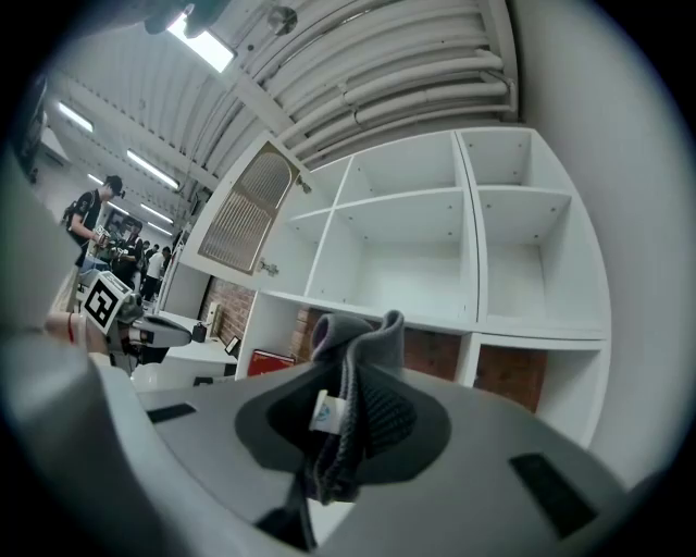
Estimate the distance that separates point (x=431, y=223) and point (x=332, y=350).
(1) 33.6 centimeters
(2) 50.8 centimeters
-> 2
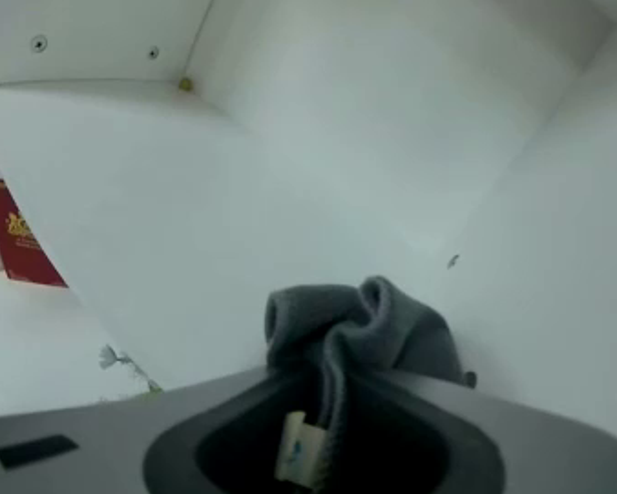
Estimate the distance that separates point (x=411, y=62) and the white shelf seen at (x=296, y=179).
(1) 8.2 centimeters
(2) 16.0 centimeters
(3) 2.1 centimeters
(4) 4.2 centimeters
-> 2
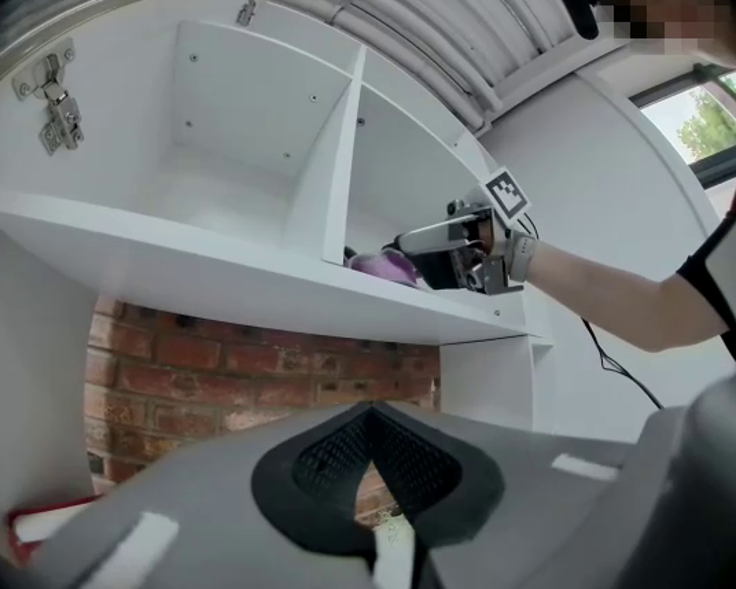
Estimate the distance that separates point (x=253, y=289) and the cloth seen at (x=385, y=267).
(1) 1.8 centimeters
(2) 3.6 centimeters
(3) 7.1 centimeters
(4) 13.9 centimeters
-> 4
